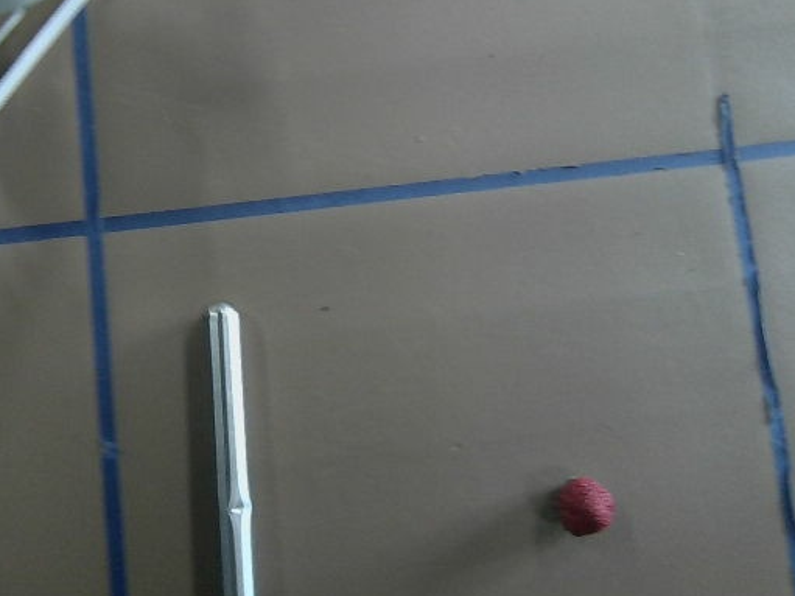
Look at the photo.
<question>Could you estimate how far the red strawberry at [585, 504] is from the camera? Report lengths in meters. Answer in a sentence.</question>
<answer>Along the camera's viewing axis, the red strawberry at [585, 504] is 0.402 meters out.</answer>
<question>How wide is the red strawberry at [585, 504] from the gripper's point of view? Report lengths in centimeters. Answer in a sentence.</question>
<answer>A grasp on the red strawberry at [585, 504] requires a jaw opening of about 3.1 centimeters.</answer>
